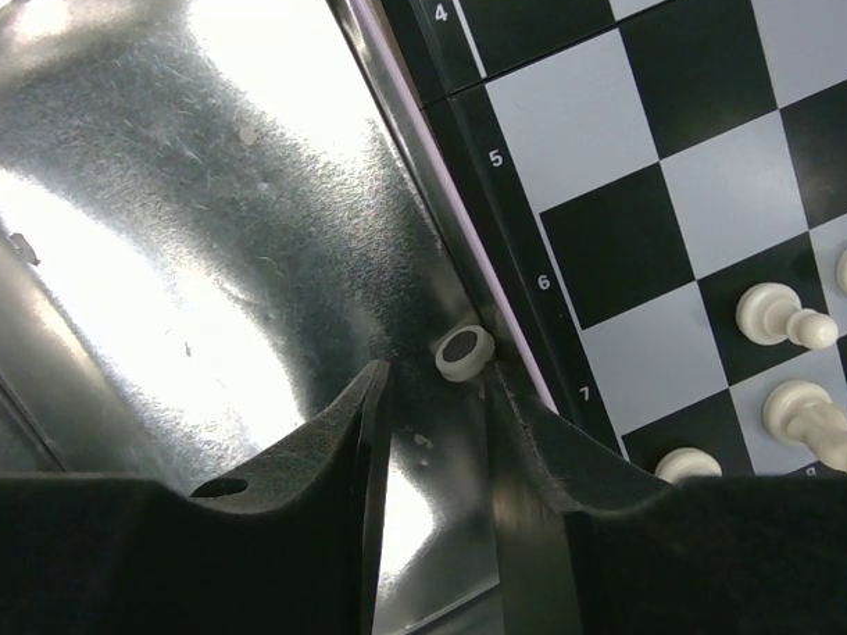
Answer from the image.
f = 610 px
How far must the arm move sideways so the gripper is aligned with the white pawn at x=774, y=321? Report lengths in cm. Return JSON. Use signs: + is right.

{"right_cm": 8.3}

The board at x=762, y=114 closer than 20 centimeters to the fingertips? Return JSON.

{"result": true}

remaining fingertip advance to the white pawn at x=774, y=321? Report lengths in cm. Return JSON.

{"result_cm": 0.8}

